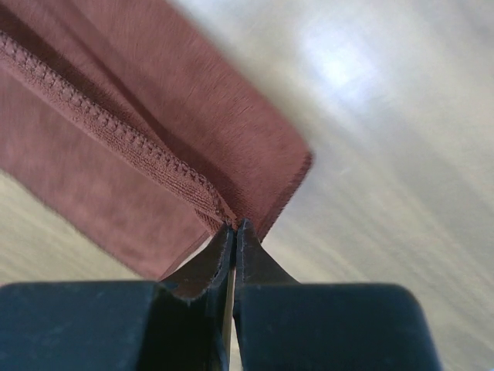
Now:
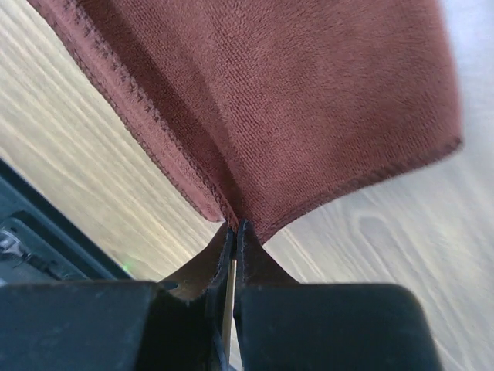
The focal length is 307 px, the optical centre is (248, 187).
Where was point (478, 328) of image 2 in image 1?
hidden
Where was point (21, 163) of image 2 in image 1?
out of view
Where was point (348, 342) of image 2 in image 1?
on the gripper
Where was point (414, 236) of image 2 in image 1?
hidden
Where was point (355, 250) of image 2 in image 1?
hidden
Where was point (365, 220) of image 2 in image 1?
hidden
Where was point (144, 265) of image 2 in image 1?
hidden
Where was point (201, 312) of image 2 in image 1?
on the gripper
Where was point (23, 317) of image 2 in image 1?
on the gripper
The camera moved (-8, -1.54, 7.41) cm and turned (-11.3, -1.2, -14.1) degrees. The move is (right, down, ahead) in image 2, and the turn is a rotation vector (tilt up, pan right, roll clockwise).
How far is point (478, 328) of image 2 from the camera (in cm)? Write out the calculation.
Same point in image 1: hidden, so can't triangulate
Depth by eye ≈ 19.8 cm
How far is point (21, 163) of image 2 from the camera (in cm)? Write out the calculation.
Same point in image 1: out of view, so can't triangulate
Depth by eye ≈ 20.6 cm
